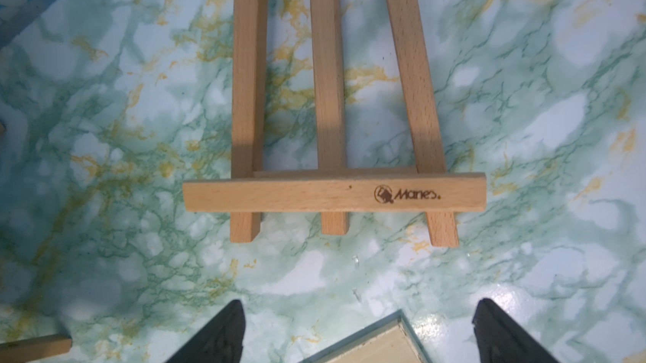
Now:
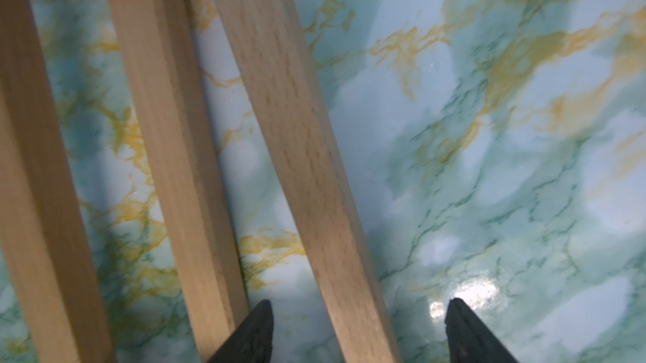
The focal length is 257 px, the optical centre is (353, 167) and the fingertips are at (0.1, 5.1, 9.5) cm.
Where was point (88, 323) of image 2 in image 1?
[259, 104]
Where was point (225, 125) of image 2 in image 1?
[347, 0]
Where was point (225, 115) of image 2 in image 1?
out of view
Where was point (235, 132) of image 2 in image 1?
[352, 3]
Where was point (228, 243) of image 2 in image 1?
[340, 69]
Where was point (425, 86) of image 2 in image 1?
out of view
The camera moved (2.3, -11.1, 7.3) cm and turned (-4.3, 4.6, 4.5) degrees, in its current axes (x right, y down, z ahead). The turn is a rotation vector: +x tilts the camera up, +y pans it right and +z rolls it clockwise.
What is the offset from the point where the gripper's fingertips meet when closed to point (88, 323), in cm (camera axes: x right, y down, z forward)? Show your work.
Match in image 1: (259, 104)
Lens distortion: small, but non-square pixels can throw off triangulation
Estimated depth ~ 10.5 cm
Right of the camera ~ -10.9 cm
Down from the camera ~ 6.0 cm
From the fingertips = (right, down, depth) - fingertips = (-10.9, 6.0, 10.5) - (0.1, 5.1, 9.5) = (-11.0, 0.9, 1.0) cm
Between the fingers? no
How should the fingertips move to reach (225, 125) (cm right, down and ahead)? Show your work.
Match in image 1: (347, 0)
Lens distortion: small, but non-square pixels can throw off triangulation
Estimated depth ~ 10.5 cm
Right of the camera = (x - centre x) * depth / focal length = (225 - 353) * 10.5 / 257 = -5.2 cm
Down from the camera = (y - centre y) * depth / focal length = (125 - 167) * 10.5 / 257 = -1.7 cm
From the fingertips = (right, down, depth) - fingertips = (-5.2, -1.7, 10.5) - (0.1, 5.1, 9.5) = (-5.3, -6.8, 1.0) cm
Between the fingers? no
